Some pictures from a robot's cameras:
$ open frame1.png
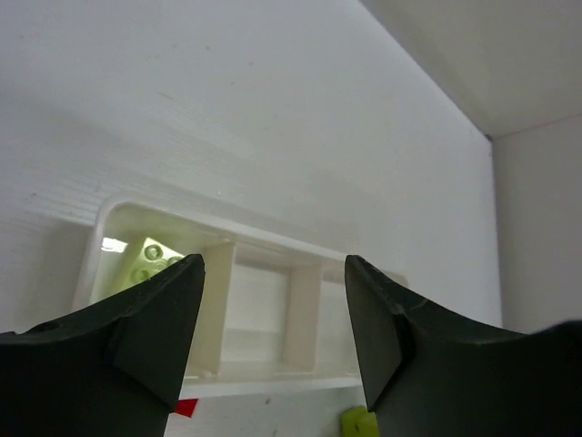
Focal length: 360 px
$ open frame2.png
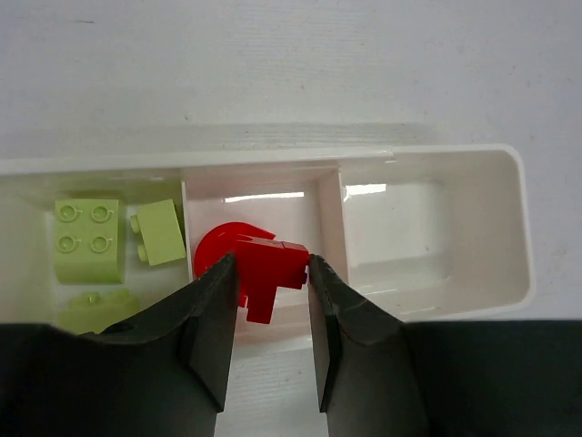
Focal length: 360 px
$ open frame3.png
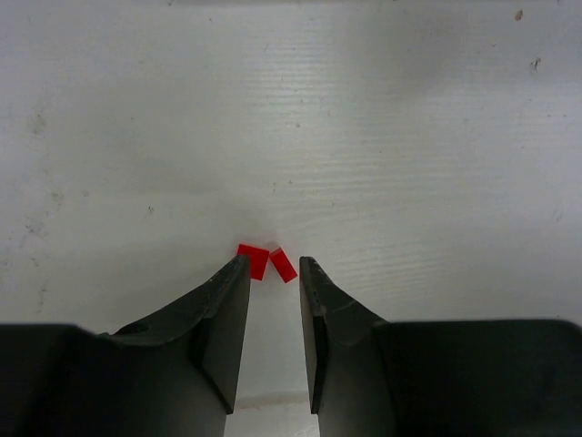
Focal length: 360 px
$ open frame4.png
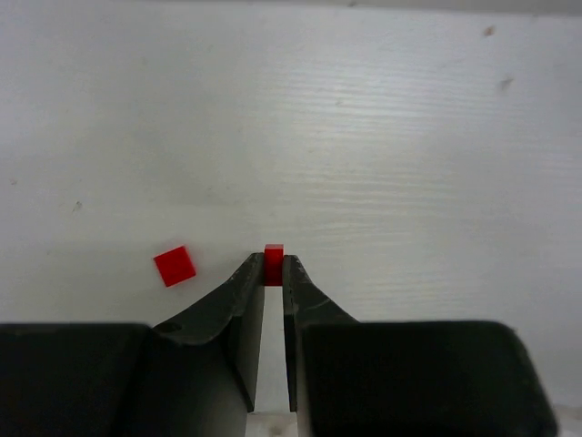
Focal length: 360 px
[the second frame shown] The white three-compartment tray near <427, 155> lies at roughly 20.1 cm from the camera.
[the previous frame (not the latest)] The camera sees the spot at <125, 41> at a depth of 16.4 cm.
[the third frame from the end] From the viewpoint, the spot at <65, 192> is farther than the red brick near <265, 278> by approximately 3.9 cm.
